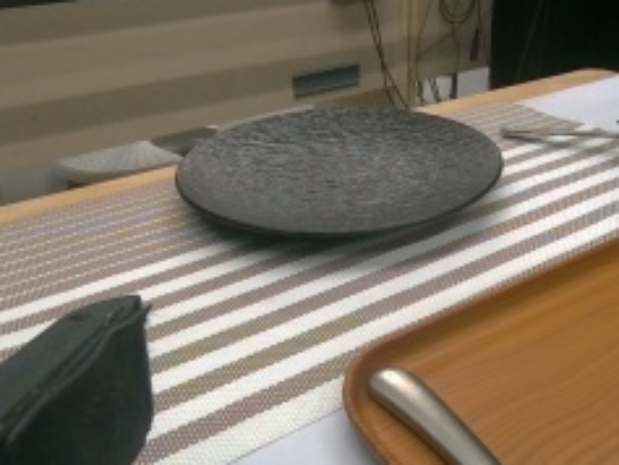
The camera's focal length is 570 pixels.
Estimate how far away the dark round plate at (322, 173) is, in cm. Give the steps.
Physical span ≈ 19.6 cm
Edges: (178, 172), (500, 172)
Apparent span = 500 - 178 = 322 px
Distance = focal length * physical span / apparent span = 570 * 19.6 / 322 = 34.7 cm
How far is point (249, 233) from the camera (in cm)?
33.2
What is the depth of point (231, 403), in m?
0.219
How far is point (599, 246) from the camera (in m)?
0.277
